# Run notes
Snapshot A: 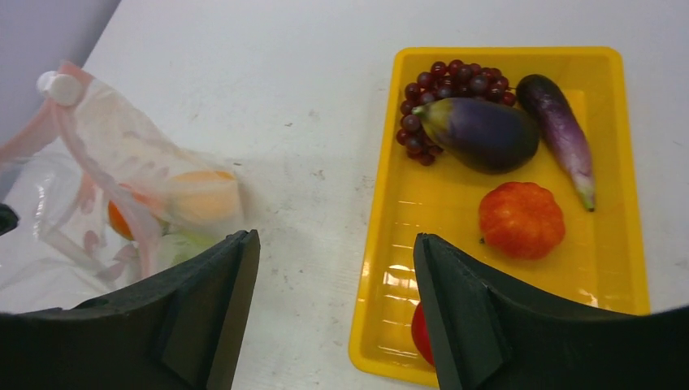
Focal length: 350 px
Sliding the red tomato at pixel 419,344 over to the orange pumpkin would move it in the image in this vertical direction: up.
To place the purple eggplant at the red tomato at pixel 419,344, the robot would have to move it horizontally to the left in the image.
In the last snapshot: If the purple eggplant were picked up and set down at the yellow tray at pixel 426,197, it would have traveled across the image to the left.
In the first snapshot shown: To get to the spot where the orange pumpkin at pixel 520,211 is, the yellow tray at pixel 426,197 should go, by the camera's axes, 0.067 m right, 0.013 m down and 0.091 m back.
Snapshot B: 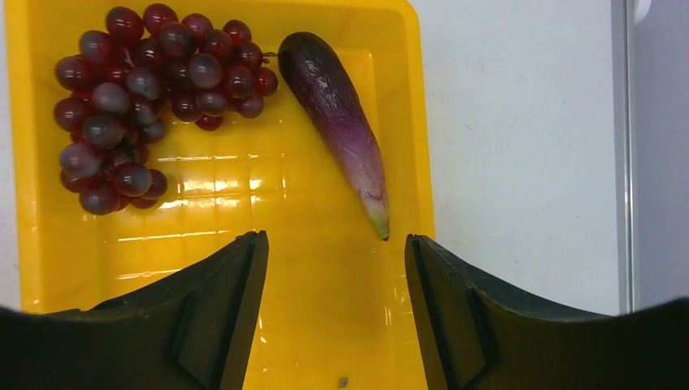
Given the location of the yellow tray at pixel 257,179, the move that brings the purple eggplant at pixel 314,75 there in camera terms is 0.047 m left, 0.073 m down and 0.025 m forward.
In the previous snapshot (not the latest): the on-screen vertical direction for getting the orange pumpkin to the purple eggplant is up
